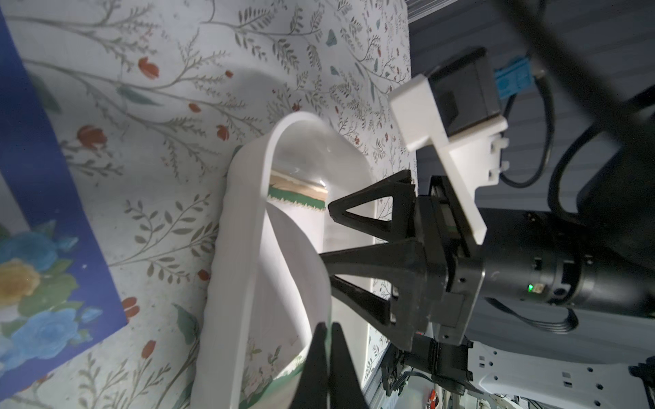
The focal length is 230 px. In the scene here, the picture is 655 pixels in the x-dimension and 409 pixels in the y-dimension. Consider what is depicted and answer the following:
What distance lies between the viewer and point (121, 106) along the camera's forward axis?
0.438 feet

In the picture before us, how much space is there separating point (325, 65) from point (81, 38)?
0.235 m

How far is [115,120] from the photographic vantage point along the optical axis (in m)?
0.131

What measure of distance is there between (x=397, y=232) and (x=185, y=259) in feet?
0.548

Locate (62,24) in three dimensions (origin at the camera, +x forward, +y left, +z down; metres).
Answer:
(0.115, 0.133, -0.085)

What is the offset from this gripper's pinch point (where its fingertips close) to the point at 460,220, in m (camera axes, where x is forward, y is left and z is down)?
(0.043, -0.080, -0.042)

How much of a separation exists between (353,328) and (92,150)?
0.243 m

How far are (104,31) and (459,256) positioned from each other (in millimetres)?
228

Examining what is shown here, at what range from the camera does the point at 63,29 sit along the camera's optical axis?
0.379ft

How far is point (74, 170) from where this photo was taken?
0.386 feet

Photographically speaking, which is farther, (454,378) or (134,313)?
(454,378)

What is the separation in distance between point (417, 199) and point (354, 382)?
0.441ft

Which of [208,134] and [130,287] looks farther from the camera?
[208,134]

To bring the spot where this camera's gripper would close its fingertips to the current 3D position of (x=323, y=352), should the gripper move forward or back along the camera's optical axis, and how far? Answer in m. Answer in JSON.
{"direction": "back", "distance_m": 0.020}

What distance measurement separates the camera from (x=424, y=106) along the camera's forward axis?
105 millimetres

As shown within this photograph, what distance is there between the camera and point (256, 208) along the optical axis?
0.131 m

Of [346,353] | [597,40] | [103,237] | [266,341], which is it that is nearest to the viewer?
[346,353]

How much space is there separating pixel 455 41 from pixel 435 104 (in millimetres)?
683

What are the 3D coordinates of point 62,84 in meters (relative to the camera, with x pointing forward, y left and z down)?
(0.115, 0.133, -0.056)

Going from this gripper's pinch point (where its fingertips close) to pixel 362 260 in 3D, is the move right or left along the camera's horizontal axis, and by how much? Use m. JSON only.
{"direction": "right", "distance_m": 0.021}

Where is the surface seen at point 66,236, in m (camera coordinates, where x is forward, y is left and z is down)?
(0.113, 0.129, 0.015)

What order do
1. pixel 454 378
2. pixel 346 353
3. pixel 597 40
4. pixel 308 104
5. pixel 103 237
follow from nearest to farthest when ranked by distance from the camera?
pixel 346 353
pixel 103 237
pixel 308 104
pixel 454 378
pixel 597 40

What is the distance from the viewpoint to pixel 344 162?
24.6 cm

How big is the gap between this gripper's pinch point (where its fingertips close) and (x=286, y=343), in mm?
150

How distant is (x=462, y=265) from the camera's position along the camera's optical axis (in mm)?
118

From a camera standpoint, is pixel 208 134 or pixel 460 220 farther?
pixel 208 134

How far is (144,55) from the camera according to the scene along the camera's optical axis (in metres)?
0.142
